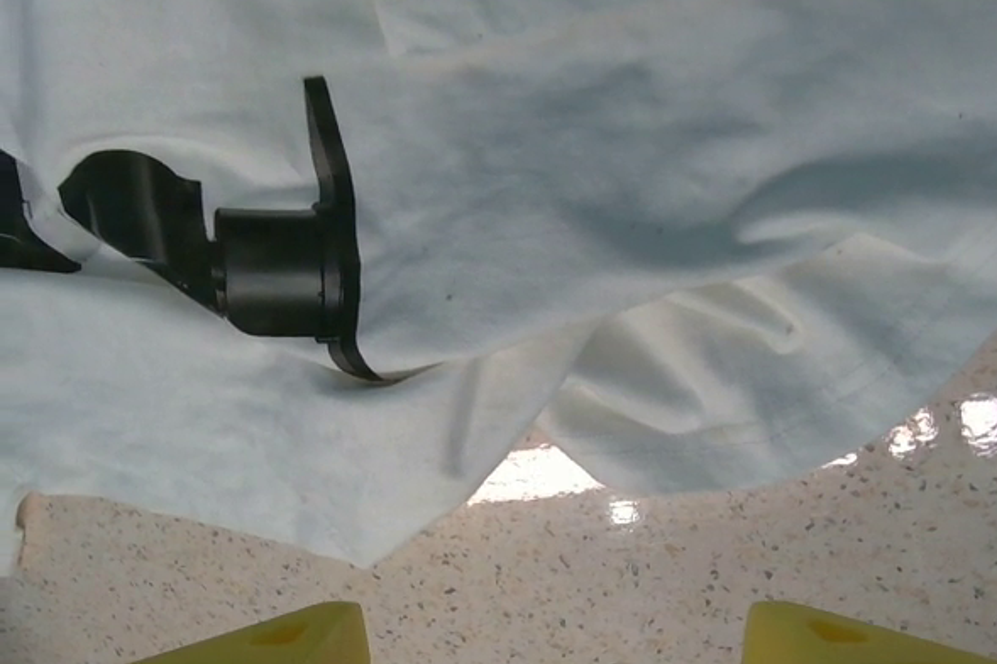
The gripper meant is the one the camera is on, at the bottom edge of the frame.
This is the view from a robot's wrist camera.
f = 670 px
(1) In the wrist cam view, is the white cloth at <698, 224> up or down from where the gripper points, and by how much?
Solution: Up by 32 mm
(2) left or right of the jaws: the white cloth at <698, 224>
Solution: Right
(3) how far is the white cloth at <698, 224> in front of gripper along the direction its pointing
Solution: 116 mm
